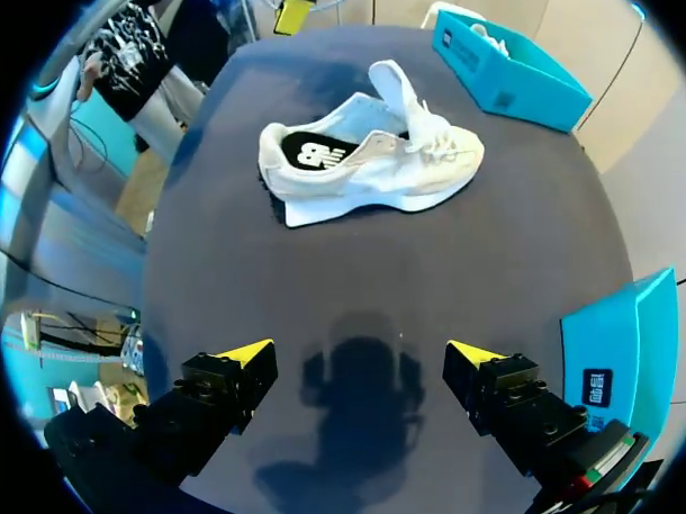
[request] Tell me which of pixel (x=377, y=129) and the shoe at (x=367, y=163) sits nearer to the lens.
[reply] The shoe at (x=367, y=163).
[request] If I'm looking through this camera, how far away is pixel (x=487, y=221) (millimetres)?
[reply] About 277 mm.
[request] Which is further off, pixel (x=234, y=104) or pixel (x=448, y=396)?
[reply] Pixel (x=234, y=104).
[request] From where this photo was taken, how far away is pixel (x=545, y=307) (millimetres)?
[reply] About 231 mm.
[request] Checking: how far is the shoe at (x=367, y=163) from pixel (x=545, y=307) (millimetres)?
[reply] About 302 mm.
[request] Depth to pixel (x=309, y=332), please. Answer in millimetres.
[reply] About 255 mm.
